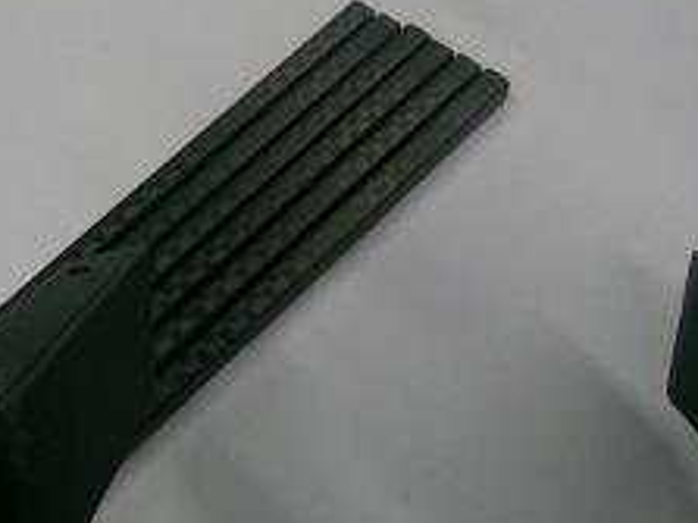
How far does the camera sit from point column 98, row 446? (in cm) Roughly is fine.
8 cm
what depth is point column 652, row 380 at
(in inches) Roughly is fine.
4 in
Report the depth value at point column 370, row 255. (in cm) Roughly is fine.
12 cm
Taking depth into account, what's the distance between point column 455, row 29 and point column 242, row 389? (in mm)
90 mm
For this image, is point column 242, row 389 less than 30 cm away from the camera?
yes
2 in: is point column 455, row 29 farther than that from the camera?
yes
